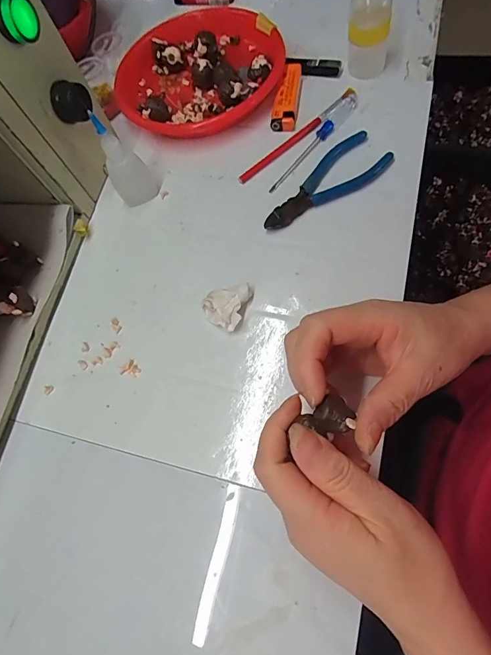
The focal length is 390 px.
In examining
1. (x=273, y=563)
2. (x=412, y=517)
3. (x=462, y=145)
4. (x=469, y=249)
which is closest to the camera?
(x=412, y=517)

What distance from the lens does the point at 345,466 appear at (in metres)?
0.196

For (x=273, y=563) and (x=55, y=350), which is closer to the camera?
(x=273, y=563)

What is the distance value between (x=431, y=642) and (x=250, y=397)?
170mm

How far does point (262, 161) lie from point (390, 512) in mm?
316

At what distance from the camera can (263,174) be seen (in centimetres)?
37.1

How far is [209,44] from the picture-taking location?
0.419m

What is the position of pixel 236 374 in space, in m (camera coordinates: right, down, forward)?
(-0.007, 0.036, 0.302)

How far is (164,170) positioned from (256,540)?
1.119ft

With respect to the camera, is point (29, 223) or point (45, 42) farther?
point (29, 223)

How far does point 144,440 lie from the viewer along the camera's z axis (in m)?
0.297

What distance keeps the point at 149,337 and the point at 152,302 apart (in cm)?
3.2

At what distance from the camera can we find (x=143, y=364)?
32.0 centimetres

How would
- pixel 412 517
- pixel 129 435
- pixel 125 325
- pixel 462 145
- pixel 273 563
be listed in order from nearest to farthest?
pixel 412 517, pixel 273 563, pixel 129 435, pixel 125 325, pixel 462 145

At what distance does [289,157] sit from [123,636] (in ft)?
1.894

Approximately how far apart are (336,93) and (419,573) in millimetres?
400

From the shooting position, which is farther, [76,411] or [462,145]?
[462,145]

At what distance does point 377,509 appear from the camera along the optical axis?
190mm

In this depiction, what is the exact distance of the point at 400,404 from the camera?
0.681 ft

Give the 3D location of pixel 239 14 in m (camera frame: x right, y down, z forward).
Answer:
(-0.006, -0.335, 0.428)

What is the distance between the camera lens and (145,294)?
345 mm

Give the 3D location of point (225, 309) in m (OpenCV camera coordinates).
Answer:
(-0.016, -0.014, 0.314)

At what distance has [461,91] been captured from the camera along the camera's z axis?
0.941 meters
